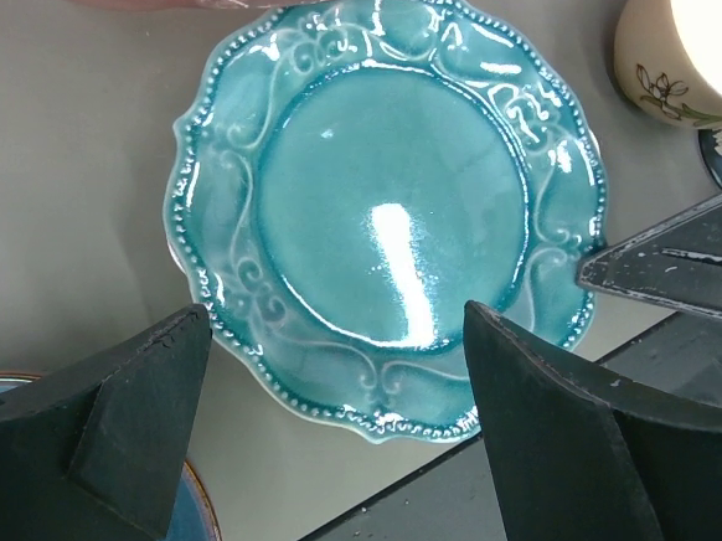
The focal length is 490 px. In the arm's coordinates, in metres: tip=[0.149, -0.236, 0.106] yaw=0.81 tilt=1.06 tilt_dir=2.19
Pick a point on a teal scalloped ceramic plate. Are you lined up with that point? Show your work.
Teal scalloped ceramic plate: at (390, 165)
Where the gripper would land, going straight down: (295, 318)
Offset right in the image: about 0.045 m
Offset up in the image: about 0.070 m
Image right, in the arm's axes = (cos(yaw), sin(yaw)) = (cos(0.81), sin(0.81)) = (0.689, 0.724)
Image up, in the arm's axes = (-sin(yaw), cos(yaw)) = (-0.724, 0.689)
Move = offset right * image right + offset up * image up = 0.045 * (0.689, 0.724) + 0.070 * (-0.724, 0.689) = (-0.020, 0.081) m
Goal = tip + move = (0.149, -0.236) + (-0.020, 0.081) = (0.129, -0.155) m
Distance to move = sqrt((-0.020)^2 + 0.081^2) = 0.083 m
Lined up (within 0.02 m)? 0.083 >= 0.02, so no
